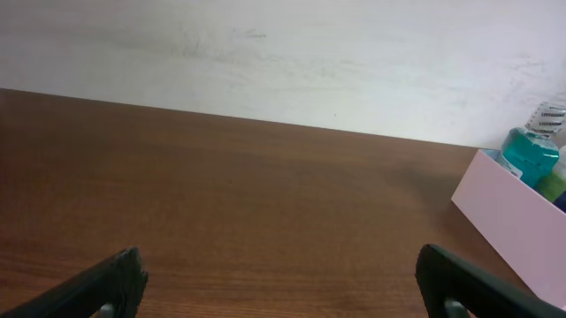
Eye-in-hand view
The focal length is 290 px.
Prompt: What's the forward offset of the mouthwash bottle at x=527, y=157 from the fingertips along the tool axis?
Response: 24.4 cm

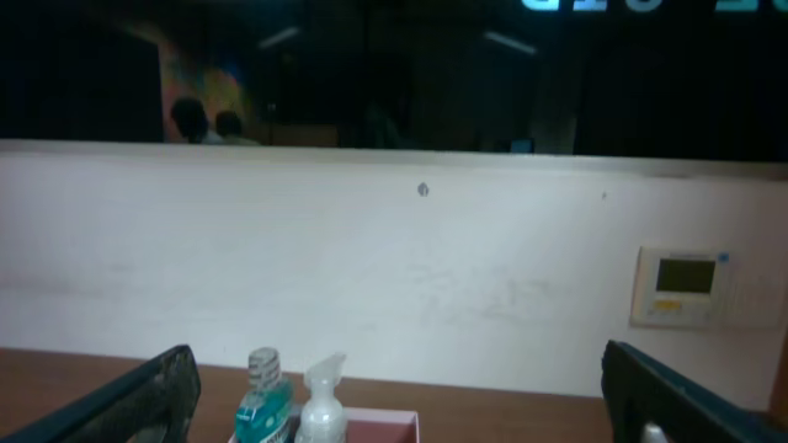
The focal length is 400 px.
Prompt: What's the forward offset of the teal mouthwash bottle from the fingertips along the tool axis?
Response: 20.7 cm

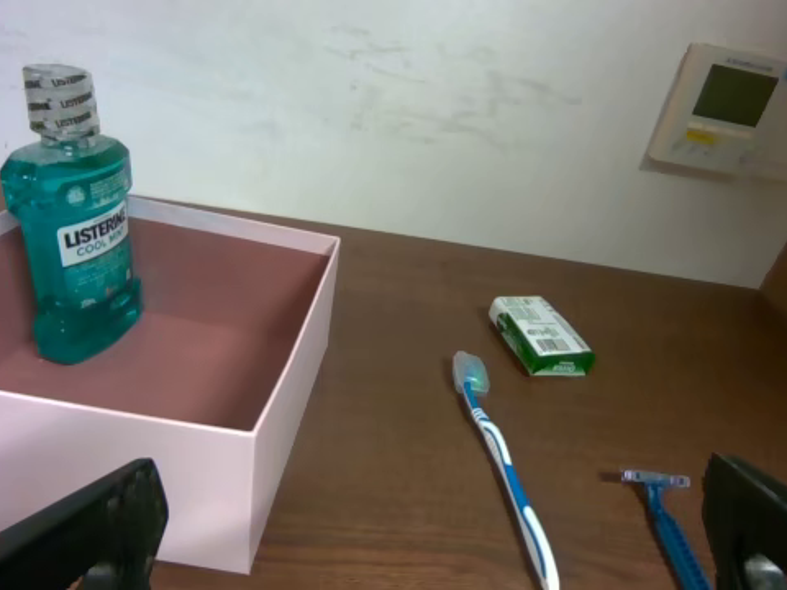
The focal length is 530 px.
Prompt: What's the forward offset of the toothbrush at x=469, y=371 from the fingertips along the tool axis?
Response: 26.4 cm

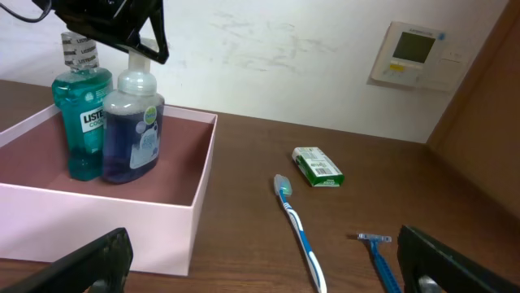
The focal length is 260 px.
Prompt: What's the forward offset of the toothbrush at x=282, y=184 from the fingertips along the tool axis?
Response: 26.2 cm

